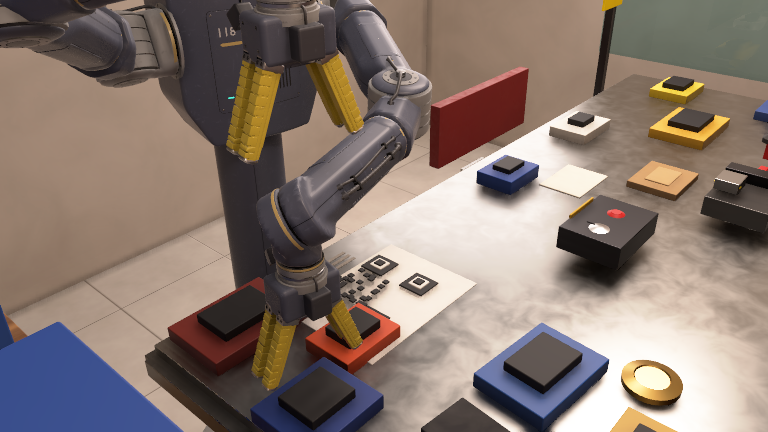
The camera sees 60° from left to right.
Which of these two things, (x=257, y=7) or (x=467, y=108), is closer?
(x=257, y=7)

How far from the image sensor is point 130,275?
9.273ft

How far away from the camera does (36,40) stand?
770 millimetres

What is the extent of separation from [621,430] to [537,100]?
293.7 centimetres

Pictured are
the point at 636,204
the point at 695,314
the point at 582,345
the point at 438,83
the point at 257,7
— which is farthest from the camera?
the point at 438,83

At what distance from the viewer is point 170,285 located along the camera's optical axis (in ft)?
9.05

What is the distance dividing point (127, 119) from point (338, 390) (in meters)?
2.10

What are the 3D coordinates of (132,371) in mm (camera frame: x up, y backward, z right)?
(-541, -2313, -875)

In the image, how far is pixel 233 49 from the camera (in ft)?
4.13

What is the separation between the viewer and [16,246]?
2.54 meters

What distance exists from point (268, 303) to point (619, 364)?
23.05 inches

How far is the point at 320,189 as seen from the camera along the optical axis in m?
0.83

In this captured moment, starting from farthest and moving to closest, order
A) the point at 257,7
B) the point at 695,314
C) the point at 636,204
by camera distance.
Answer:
the point at 636,204 > the point at 695,314 > the point at 257,7

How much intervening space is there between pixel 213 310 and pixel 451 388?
427mm

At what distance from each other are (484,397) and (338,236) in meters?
2.10

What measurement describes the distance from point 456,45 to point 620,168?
2.35 meters

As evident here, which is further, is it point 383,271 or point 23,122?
point 23,122

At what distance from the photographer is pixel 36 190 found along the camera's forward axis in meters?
2.52

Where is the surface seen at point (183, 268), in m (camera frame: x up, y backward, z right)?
(-0.226, -2.867, -0.865)

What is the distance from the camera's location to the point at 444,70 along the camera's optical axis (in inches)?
158.04

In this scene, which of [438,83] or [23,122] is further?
[438,83]

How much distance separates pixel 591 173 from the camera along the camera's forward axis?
1.68 metres

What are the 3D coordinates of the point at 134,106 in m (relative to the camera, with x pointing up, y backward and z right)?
(0.448, -2.717, -1.020)
